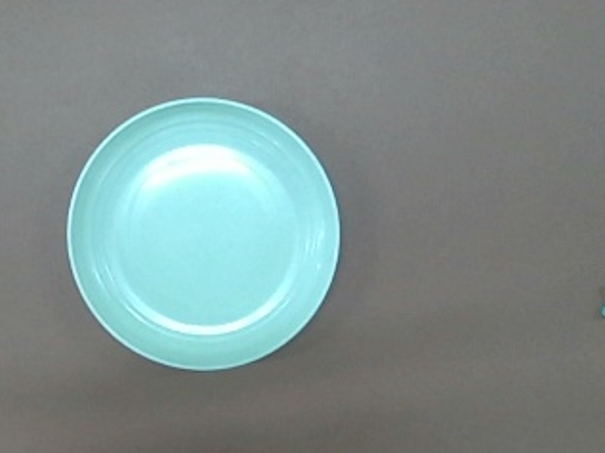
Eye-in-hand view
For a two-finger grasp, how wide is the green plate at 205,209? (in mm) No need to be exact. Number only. 199
